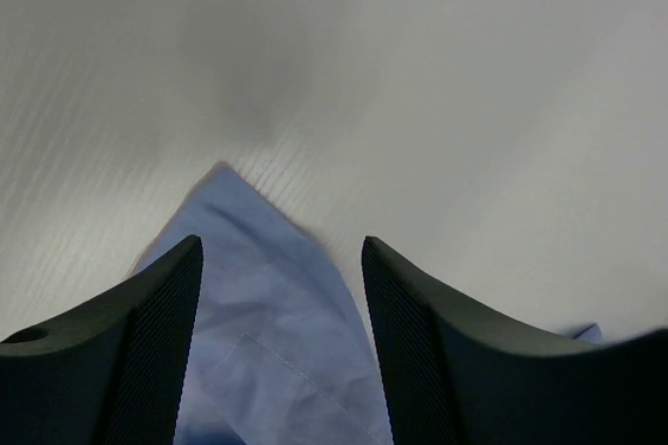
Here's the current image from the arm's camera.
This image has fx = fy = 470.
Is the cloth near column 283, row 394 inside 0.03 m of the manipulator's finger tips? Nope
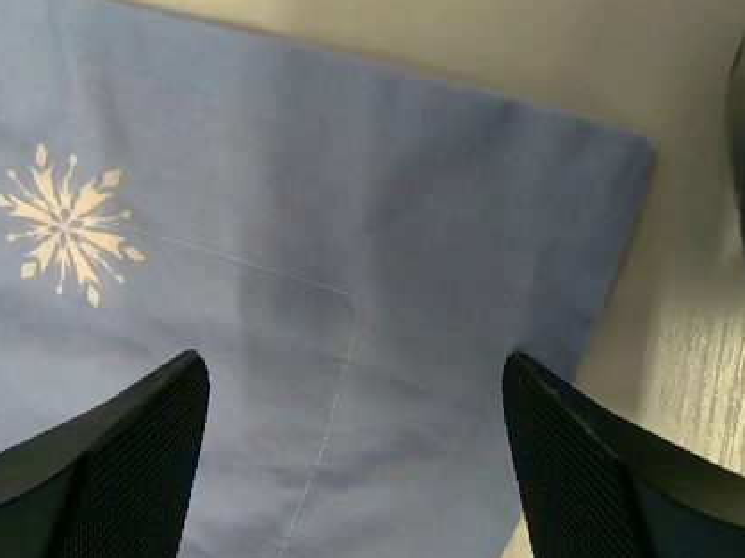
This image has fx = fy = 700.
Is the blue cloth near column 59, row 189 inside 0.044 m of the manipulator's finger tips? Nope
